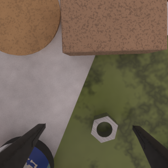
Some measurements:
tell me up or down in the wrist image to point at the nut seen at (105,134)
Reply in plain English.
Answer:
Down, in the camera frame.
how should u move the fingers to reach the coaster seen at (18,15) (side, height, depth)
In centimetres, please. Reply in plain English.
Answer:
Should be 7.5 cm to the left, 11.3 cm up and 1.9 cm forward.
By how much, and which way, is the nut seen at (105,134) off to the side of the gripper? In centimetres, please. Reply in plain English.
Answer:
I'd say 1.7 cm to the right.
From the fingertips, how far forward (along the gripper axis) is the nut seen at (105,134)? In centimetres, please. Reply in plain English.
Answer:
Estimated 1.0 cm.
